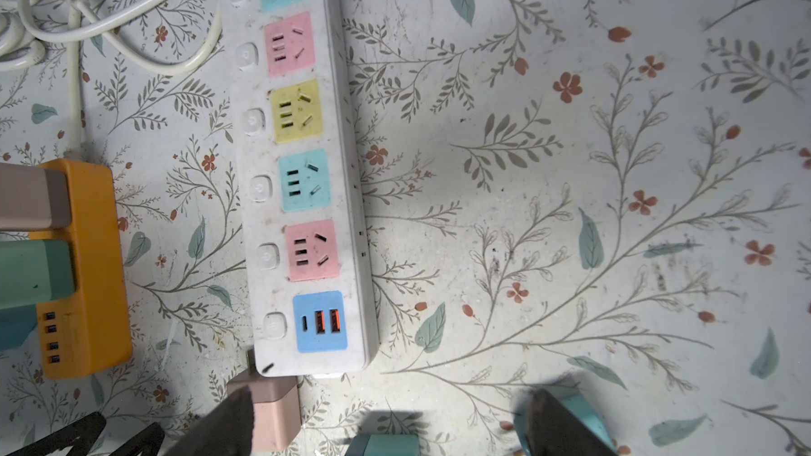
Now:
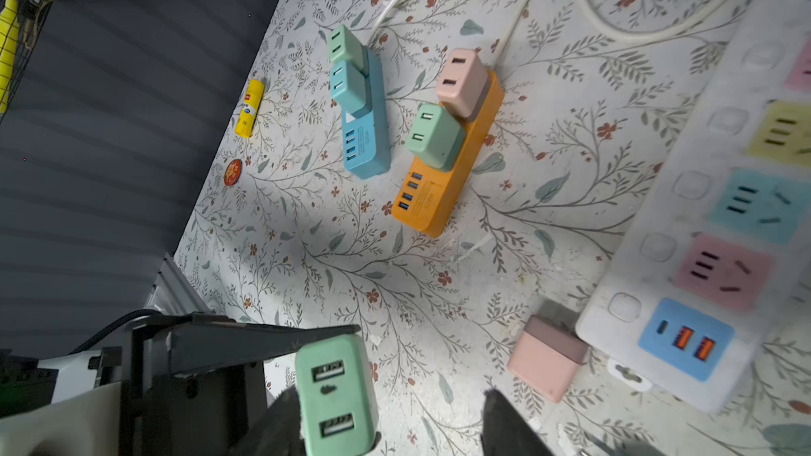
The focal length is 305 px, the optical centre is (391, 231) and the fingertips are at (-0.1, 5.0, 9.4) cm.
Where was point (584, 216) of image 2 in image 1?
[234, 250]
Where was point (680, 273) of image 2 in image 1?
[291, 269]
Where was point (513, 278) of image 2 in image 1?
[215, 347]
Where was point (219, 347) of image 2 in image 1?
out of view
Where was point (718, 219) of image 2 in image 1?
[289, 207]
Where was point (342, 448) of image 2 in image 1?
out of view
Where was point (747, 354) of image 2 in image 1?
[356, 305]
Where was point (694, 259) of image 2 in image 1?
[293, 250]
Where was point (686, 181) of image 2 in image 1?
[255, 187]
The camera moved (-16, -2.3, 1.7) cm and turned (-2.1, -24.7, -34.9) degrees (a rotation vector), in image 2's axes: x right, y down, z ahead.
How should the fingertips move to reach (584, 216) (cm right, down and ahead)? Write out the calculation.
In image 1: (234, 250)
Lens distortion: small
Without the rotation = (234, 250) rotated by (2.1, 24.7, 34.9) degrees = (388, 191)
Shift in x = 388 - 584 = -196 px
Pixels from centre = 388 - 391 = -3 px
Depth = (focal length × move right - pixels from centre × move ahead) / shift = (305 × (-16) - (-3) × 1.7) / (-196) = (-4880 - (-5.1)) / (-196) = -4874.9 / (-196) = 24.9 cm
Right of the camera = (x - centre x) × depth / focal length = (584 - 391) × 24.9 / 305 = 15.8 cm
Down from the camera = (y - centre y) × depth / focal length = (216 - 231) × 24.9 / 305 = -1.2 cm
From the fingertips = (right, down, depth) - fingertips = (15.8, -1.2, 24.9) - (-0.1, 5.0, 9.4) = (15.9, -6.2, 15.5) cm
Would the fingertips close on that exact spot? no
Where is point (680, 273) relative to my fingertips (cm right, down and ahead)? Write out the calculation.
In image 1: (291, 269)
Lens distortion: small
Without the rotation = (291, 269) rotated by (2.1, 24.7, 34.9) degrees = (418, 234)
Shift in x = 418 - 680 = -262 px
Pixels from centre = 418 - 391 = 27 px
Depth = (focal length × move right - pixels from centre × move ahead) / shift = (305 × (-16) - 27 × 1.7) / (-262) = (-4880 - 45.9) / (-262) = -4925.9 / (-262) = 18.8 cm
Right of the camera ≈ 17.9 cm
Down from the camera ≈ 2.4 cm
From the fingertips = (right, down, depth) - fingertips = (17.9, 2.4, 18.8) - (-0.1, 5.0, 9.4) = (18.0, -2.6, 9.4) cm
Would the fingertips close on that exact spot? no
